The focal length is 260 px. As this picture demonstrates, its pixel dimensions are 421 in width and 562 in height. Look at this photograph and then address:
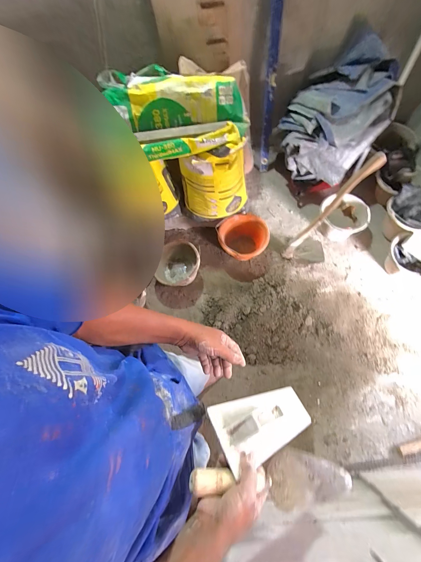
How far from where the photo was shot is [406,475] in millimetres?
937

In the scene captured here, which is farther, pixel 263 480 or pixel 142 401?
pixel 263 480

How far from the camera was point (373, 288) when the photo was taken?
1300 mm

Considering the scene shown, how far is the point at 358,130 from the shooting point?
1.203 meters

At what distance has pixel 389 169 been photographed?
1.414 m

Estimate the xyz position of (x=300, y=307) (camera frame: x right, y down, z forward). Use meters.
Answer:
(0.475, 0.137, 1.295)

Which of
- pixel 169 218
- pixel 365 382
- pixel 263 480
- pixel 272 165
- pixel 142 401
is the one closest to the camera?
pixel 142 401

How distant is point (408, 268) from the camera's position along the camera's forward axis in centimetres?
122.0

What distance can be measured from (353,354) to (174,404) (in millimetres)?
1089

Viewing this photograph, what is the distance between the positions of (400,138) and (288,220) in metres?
0.711

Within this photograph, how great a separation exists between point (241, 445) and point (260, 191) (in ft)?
4.991

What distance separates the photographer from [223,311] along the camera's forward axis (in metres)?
1.309

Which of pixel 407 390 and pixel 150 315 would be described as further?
pixel 407 390

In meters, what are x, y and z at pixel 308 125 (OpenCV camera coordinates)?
(0.477, -0.750, 1.212)

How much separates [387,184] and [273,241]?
0.701 m

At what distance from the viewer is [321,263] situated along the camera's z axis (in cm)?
137.6

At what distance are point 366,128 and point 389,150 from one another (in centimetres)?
31.8

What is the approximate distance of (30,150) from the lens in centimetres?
143.3

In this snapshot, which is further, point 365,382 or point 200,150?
point 365,382

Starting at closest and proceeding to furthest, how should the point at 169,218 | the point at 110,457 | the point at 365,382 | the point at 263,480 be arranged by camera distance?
1. the point at 110,457
2. the point at 263,480
3. the point at 365,382
4. the point at 169,218

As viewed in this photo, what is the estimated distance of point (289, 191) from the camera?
61.43 inches

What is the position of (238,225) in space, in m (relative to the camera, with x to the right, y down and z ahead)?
(0.165, -0.307, 1.413)

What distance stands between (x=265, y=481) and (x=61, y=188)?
1.763m
